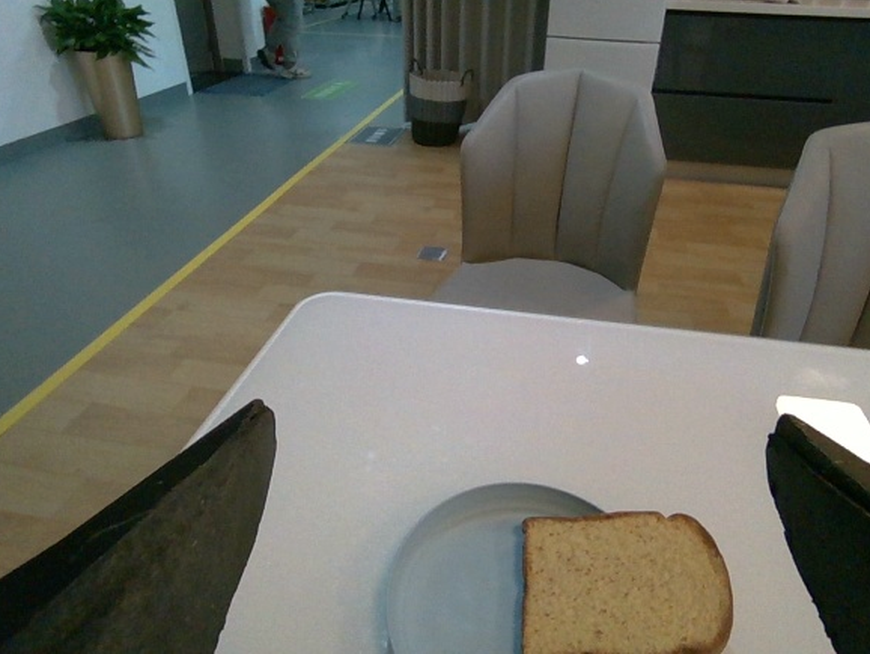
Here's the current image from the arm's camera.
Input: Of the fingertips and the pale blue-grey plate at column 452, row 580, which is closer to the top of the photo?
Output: the fingertips
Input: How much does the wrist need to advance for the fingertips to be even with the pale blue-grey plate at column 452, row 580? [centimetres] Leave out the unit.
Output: 20.8
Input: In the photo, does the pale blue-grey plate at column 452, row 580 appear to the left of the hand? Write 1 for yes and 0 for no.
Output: 1
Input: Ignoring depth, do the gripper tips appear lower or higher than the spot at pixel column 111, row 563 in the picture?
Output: higher
